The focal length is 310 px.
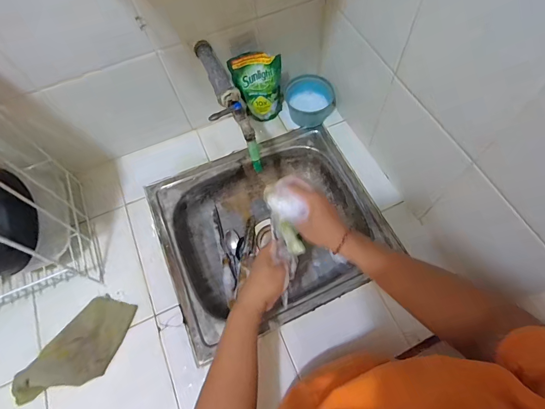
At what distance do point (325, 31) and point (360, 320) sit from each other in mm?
586

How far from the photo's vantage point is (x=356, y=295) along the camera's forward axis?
577 mm

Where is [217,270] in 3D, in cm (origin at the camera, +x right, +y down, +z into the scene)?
(-12.4, 15.3, 74.3)

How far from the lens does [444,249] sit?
593 mm

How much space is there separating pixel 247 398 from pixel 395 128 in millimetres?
531

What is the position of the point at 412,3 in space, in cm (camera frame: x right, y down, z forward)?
(19.4, -27.7, 41.9)

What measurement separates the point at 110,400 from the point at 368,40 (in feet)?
2.50

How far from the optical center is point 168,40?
561 mm

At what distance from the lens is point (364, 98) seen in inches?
25.45

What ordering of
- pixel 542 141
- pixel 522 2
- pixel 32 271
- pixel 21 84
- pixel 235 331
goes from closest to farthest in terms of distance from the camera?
1. pixel 522 2
2. pixel 542 141
3. pixel 235 331
4. pixel 21 84
5. pixel 32 271

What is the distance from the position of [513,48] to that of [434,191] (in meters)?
0.32

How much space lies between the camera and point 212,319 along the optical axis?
23.49 inches

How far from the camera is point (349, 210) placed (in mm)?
736

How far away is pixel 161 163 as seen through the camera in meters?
0.71

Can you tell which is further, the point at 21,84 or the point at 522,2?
the point at 21,84

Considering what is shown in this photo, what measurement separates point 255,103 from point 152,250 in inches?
15.22

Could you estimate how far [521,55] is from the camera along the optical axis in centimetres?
31.7

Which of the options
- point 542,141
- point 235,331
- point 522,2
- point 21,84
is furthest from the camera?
point 21,84

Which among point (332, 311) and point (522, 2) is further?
point (332, 311)

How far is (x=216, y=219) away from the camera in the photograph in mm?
778

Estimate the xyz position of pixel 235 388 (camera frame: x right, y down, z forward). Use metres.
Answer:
(-0.043, 0.225, 0.390)

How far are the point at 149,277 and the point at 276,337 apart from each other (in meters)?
0.27
